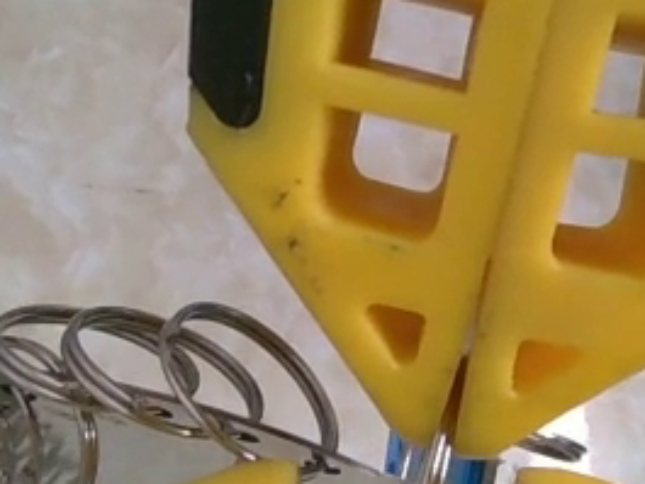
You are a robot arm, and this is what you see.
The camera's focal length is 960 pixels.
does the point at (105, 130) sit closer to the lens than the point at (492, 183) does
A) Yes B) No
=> B
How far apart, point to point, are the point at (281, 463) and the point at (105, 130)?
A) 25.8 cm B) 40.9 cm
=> B
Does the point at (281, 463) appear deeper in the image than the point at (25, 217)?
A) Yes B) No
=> B
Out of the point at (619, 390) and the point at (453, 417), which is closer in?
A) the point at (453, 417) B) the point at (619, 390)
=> A
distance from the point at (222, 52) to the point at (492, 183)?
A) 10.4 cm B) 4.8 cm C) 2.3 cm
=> C
